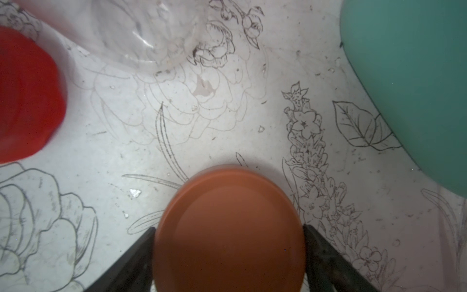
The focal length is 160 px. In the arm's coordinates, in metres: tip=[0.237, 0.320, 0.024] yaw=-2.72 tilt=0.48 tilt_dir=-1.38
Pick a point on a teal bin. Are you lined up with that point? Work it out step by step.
Teal bin: at (404, 39)
Spot straight below the gripper: (227, 223)
Error right in the image ≈ 0.082 m
Error up in the image ≈ 0.098 m
Image right, in the arm's axes = (cos(yaw), sin(yaw)) = (cos(-2.72), sin(-2.72)) = (-0.912, -0.409)
Image up, in the arm's axes = (-sin(yaw), cos(yaw)) = (0.409, -0.912)
Move = error right × image right + error up × image up = 0.082 × (-0.912, -0.409) + 0.098 × (0.409, -0.912) = (-0.035, -0.123) m
Target = tip + move = (0.237, 0.320) + (-0.035, -0.123) = (0.202, 0.197) m
Distance to move = √((-0.035)² + (-0.123)²) = 0.128 m
Lined up (within 0.02 m)? 0.128 ≥ 0.02, so no
